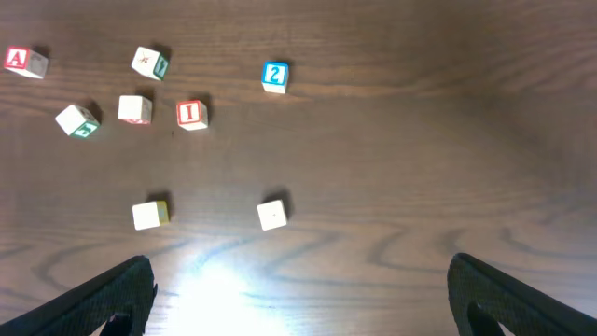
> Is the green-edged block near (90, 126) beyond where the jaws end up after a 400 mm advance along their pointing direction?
No
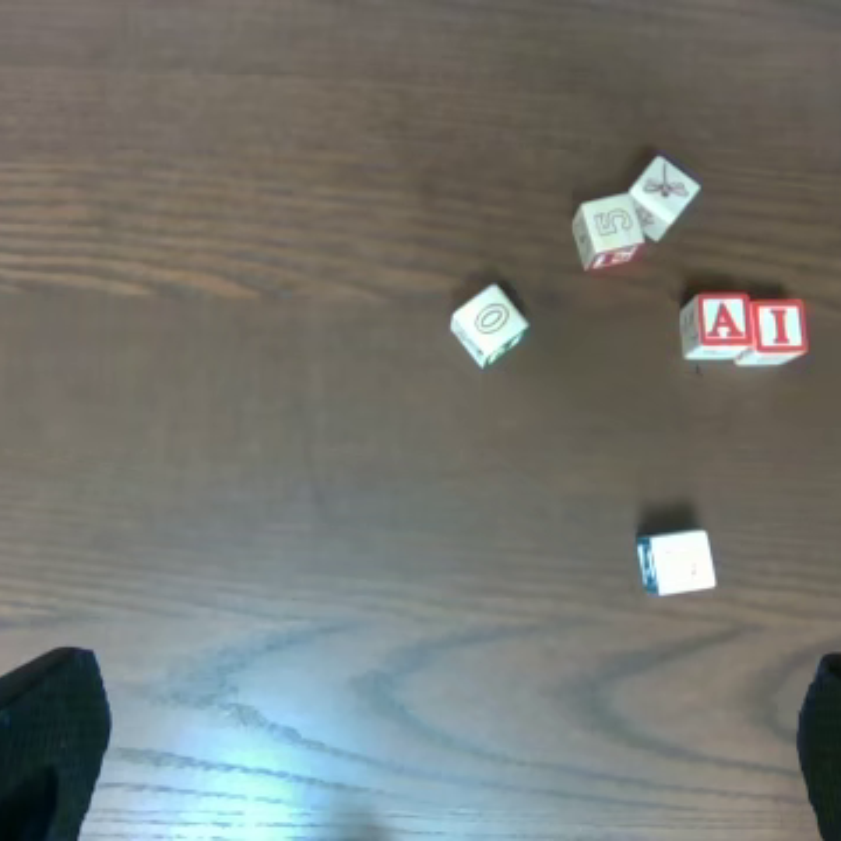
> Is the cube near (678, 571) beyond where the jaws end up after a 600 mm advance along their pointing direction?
No
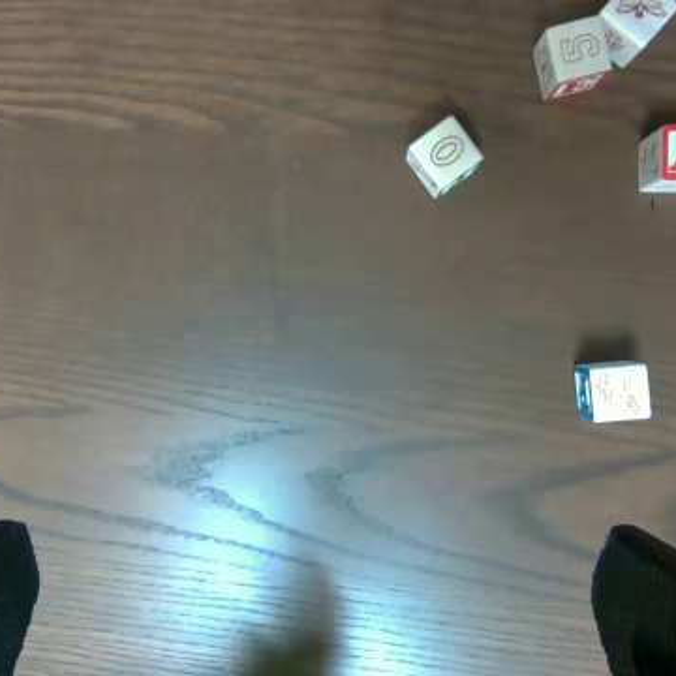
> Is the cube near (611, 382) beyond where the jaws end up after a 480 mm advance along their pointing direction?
No
